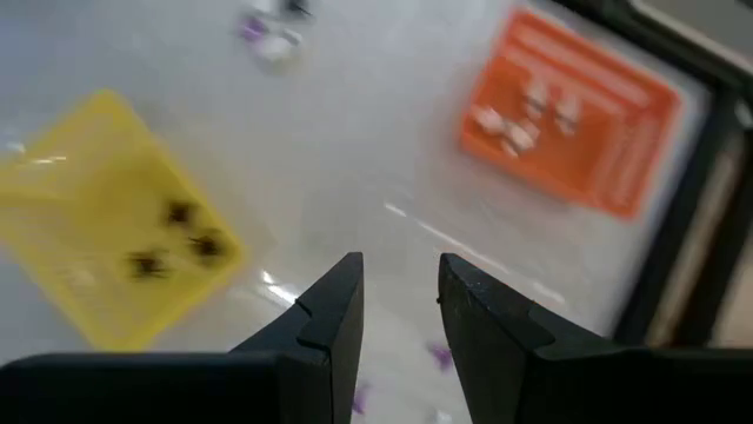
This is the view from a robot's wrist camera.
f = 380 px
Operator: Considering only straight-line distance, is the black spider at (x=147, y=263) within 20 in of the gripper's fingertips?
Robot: Yes.
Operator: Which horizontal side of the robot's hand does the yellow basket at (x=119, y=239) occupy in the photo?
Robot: left
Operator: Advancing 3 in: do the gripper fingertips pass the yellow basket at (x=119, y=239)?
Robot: No.
